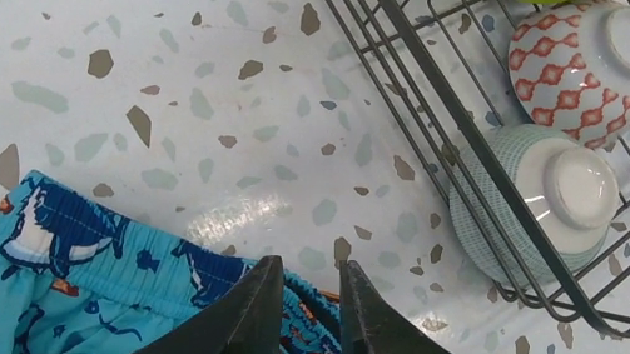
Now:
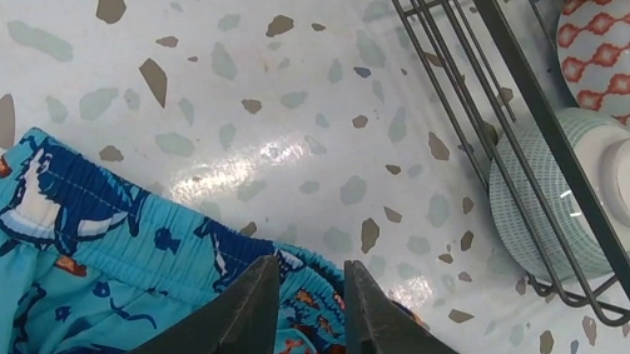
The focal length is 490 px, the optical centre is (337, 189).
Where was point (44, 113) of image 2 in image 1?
[44, 158]
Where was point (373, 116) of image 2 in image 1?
[340, 144]
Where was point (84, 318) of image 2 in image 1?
[77, 333]
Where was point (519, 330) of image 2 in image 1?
[493, 337]
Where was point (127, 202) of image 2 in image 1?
[111, 228]
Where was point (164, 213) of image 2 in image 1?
[144, 237]
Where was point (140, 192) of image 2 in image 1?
[122, 219]
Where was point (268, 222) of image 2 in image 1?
[246, 244]
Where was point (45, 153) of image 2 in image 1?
[41, 190]
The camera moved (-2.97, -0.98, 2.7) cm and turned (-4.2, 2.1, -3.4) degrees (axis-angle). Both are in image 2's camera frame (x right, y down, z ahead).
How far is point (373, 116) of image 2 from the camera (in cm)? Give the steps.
Same point in image 1: (340, 144)
Lens distortion: small
With the camera's turn undone = (340, 144) rotated by (4.2, -2.1, 3.4) degrees = (326, 107)
Disparity in x = 326 - 373 = -47 px
Pixels from centre = 326 - 337 = -11 px
Depth = (focal length · move right - pixels from centre · move ahead) / disparity = (490 · (-2.97) - (-11) · 2.7) / (-47) = (-1455.3 - (-29.7)) / (-47) = -1425.6 / (-47) = 30.3 cm
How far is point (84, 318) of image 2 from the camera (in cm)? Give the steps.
Same point in image 1: (77, 333)
Lens distortion: small
With the camera's turn undone = (77, 333) rotated by (4.2, -2.1, 3.4) degrees = (51, 281)
Disparity in y = 281 - 318 = -37 px
Pixels from centre = 281 - 189 = 92 px
Depth = (focal length · move down - pixels from centre · move ahead) / disparity = (490 · (-0.98) - 92 · 2.7) / (-37) = (-480.2 - 248.4) / (-37) = -728.6 / (-37) = 19.7 cm
